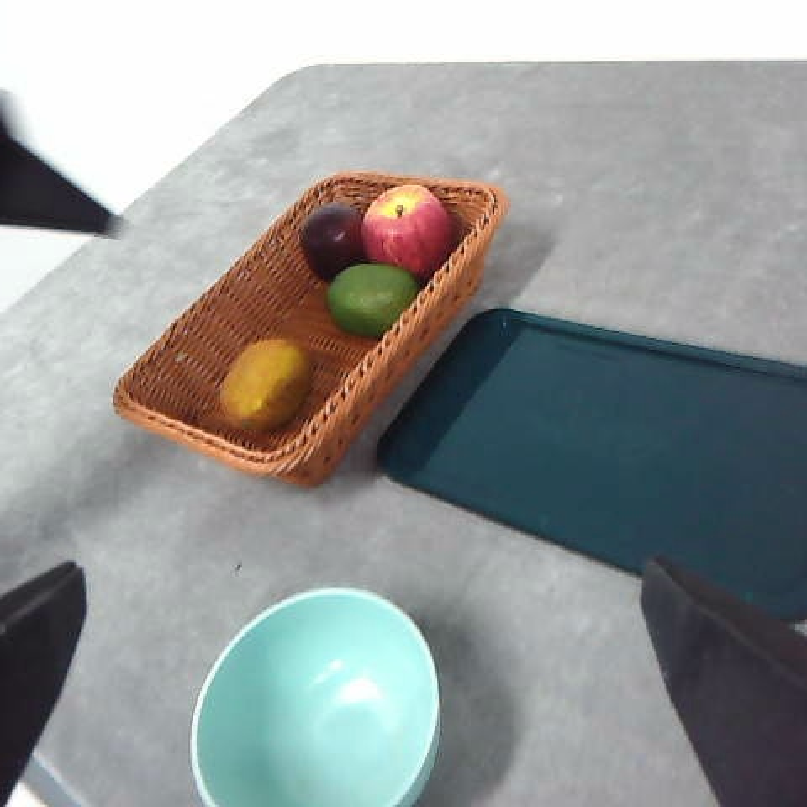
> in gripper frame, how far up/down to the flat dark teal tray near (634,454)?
Move the gripper 118 millimetres down.
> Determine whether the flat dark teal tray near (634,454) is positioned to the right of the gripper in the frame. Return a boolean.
True
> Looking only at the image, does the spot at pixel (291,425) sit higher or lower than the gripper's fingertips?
In the image, the spot at pixel (291,425) appears higher than the gripper's fingertips.
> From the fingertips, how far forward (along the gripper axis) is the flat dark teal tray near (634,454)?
298 millimetres along the approach axis.
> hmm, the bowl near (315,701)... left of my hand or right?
Easy: left.
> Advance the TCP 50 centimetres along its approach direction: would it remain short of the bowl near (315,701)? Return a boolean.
False
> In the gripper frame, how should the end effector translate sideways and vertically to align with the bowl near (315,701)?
Move the gripper 26 millimetres left and 226 millimetres down.
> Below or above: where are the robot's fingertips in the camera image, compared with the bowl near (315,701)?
In the camera image, the robot's fingertips are above the bowl near (315,701).
